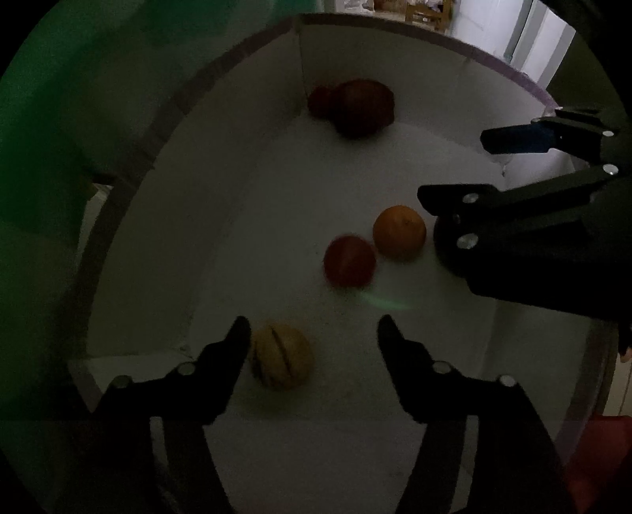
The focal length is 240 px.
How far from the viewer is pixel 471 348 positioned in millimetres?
157

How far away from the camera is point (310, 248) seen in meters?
0.190

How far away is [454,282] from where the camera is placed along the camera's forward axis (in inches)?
6.80

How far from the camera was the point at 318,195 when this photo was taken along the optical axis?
0.203 meters

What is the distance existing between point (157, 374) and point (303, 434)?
111 mm

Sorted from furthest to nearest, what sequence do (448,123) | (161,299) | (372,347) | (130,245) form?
(448,123), (372,347), (161,299), (130,245)

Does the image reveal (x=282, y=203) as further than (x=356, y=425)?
Yes

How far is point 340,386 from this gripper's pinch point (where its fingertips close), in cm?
6.6

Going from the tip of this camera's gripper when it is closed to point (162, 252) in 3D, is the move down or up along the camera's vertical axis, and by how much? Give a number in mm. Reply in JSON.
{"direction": "up", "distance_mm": 40}

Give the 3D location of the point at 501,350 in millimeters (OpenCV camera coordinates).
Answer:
(145, 70, 138)

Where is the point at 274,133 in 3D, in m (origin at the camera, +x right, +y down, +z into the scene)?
(-0.037, -0.120, 0.206)

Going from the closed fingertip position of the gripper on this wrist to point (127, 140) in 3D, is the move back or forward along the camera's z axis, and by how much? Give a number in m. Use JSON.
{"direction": "back", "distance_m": 0.045}

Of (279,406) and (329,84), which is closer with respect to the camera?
(279,406)

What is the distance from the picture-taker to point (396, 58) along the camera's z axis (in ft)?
0.517

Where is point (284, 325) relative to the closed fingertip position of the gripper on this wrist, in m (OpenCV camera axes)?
(-0.018, 0.007, 0.021)

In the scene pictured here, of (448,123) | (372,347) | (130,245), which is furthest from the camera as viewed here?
(448,123)

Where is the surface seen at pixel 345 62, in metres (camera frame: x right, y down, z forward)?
(0.030, -0.191, 0.177)

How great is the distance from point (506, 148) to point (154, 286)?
0.250 meters

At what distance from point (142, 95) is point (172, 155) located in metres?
0.044

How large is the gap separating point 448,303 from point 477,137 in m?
0.179

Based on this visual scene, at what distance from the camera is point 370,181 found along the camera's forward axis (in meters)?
0.204

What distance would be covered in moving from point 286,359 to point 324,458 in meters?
0.092

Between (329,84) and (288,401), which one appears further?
(329,84)

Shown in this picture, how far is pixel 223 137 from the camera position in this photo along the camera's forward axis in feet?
0.492

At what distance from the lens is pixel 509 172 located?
0.186m

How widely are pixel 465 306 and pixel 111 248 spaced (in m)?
0.242

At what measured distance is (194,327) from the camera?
178 millimetres
